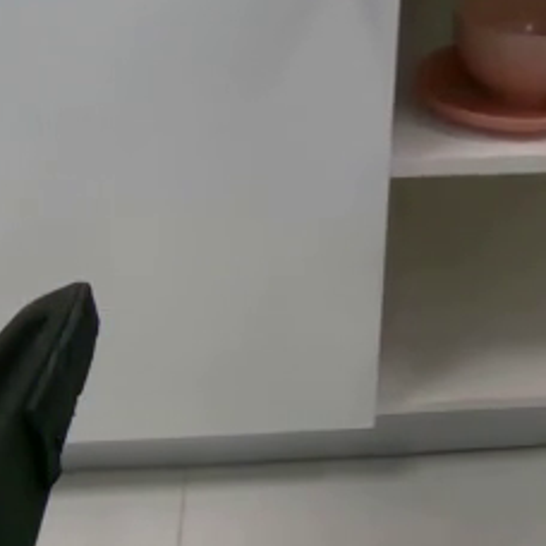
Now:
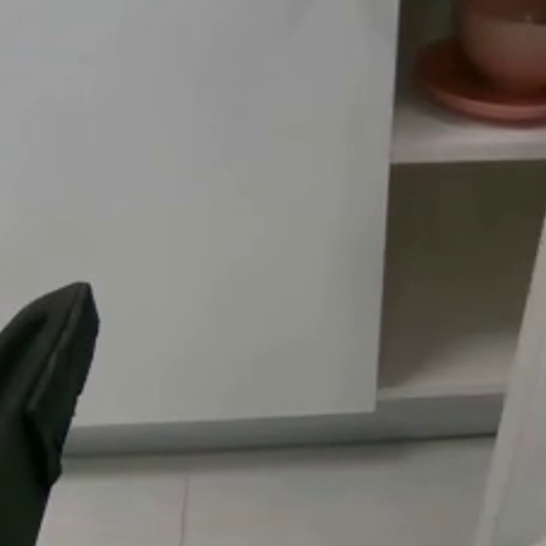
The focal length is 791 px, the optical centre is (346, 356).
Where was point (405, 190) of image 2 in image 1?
[407, 204]
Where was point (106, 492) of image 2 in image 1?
[99, 507]
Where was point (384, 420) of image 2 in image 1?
[385, 435]
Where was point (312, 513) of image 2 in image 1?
[311, 530]
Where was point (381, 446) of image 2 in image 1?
[381, 461]
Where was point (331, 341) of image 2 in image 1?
[330, 356]
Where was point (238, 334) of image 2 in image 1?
[235, 349]
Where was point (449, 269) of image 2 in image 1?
[450, 280]
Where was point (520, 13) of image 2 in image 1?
[523, 22]
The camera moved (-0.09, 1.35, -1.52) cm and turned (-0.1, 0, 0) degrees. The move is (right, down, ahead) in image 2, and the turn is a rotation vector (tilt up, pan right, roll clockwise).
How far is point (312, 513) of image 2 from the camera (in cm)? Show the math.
Same point in image 1: (311, 530)
Lens distortion: small
Corrected for the turn = (311, 530) rotated by (0.1, 0, 0) degrees = (311, 529)
Parallax in y = 529 − 513 = 16 px
Pixels from centre = 529 − 356 = 173 px
Depth = (focal length × move down − pixels from centre × move ahead) / parallax = (791 × 1.35 − 173 × (-1.52)) / 16 = (1067.85 − (-262.96)) / 16 = 1330.81 / 16 = 83.2 cm
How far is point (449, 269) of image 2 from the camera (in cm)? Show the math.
Same point in image 1: (450, 280)
Lens distortion: small
Corrected for the turn = (450, 280) rotated by (0.1, 0, 0) degrees = (450, 279)
Parallax in y = 279 − 269 = 10 px
Pixels from centre = 279 − 356 = -77 px
Depth = (focal length × move down − pixels from centre × move ahead) / parallax = (791 × 1.35 − (-77) × (-1.52)) / 10 = (1067.85 − 117.04) / 10 = 950.81 / 10 = 95.1 cm
